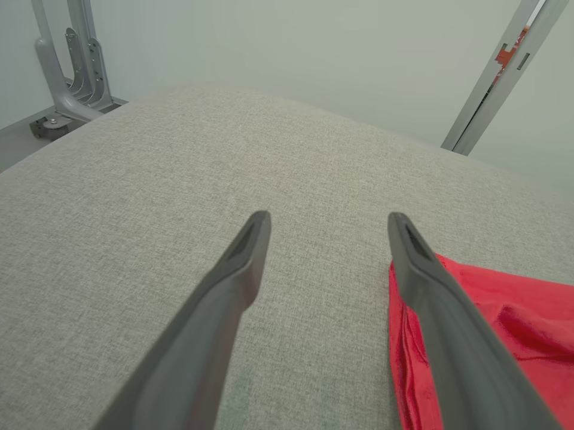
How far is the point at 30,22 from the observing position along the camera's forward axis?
2.175 ft

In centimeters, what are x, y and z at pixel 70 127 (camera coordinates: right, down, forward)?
(-58.6, -24.0, 83.3)

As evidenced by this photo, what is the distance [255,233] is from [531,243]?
314 millimetres

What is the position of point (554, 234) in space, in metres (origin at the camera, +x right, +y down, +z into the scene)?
(0.298, 0.022, 0.286)

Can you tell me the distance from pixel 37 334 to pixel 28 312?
16 millimetres

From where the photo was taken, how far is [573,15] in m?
0.45

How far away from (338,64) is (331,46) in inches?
1.60

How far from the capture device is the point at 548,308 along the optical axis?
199 millimetres

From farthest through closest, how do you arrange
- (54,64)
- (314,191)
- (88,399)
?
(54,64) → (314,191) → (88,399)

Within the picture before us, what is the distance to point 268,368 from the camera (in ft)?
0.56

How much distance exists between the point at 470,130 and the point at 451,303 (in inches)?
29.32

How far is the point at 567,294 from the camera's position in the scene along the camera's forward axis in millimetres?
208

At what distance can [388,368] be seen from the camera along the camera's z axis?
0.577 feet

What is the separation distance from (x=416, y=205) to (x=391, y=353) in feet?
0.52

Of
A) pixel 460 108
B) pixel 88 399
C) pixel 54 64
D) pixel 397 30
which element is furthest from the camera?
pixel 54 64

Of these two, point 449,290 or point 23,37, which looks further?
point 23,37

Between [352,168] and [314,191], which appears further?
[352,168]

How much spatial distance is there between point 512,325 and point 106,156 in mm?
356

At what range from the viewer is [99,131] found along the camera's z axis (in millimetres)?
320

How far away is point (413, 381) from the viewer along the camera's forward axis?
15.5cm

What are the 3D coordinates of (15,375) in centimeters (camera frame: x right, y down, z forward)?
(-14.0, 8.3, 15.9)

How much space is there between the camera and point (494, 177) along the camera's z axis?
14.41 inches
